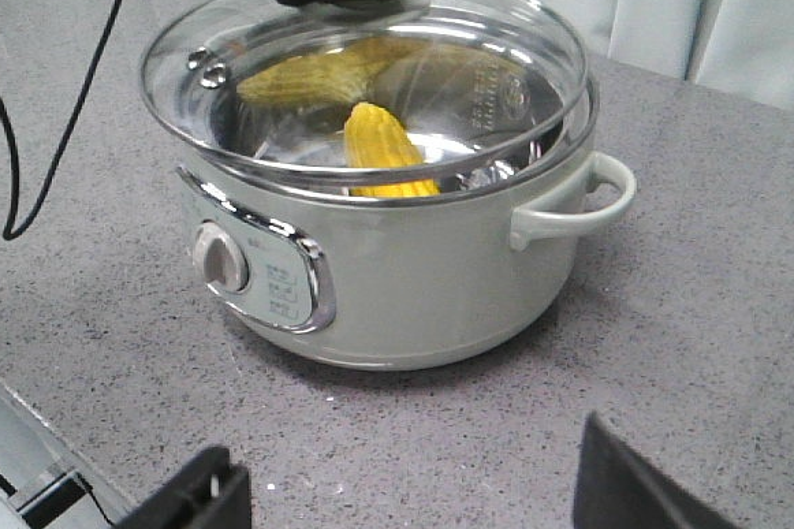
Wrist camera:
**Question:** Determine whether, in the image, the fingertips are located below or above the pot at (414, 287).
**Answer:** below

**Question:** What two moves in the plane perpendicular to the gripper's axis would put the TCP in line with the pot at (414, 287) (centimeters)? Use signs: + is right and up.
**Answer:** (0.5, -3.8)

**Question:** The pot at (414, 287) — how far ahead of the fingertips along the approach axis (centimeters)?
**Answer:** 21.9

